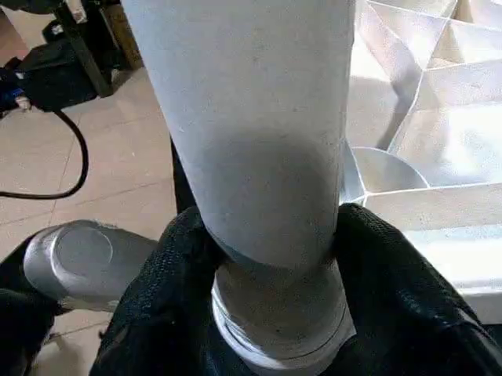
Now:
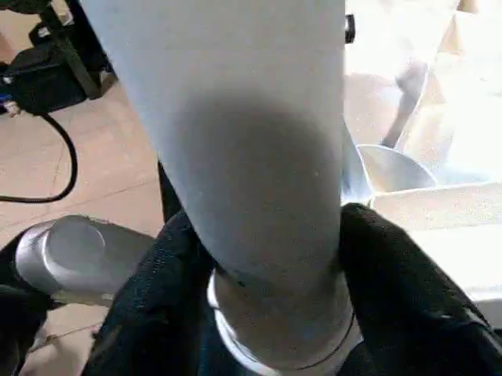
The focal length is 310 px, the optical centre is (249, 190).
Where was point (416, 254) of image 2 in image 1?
on the gripper
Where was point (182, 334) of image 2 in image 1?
on the gripper
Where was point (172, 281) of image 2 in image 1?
on the gripper
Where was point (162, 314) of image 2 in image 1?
on the gripper
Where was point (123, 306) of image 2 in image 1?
on the gripper
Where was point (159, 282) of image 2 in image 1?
on the gripper
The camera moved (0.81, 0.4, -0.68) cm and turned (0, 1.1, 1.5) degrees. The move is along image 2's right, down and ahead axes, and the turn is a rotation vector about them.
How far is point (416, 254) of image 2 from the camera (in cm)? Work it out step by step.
Match in image 1: it moves with the camera, so can't triangulate
Depth: about 7.3 cm
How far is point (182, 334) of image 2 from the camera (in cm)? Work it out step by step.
Match in image 1: it moves with the camera, so can't triangulate
Depth: about 6.8 cm
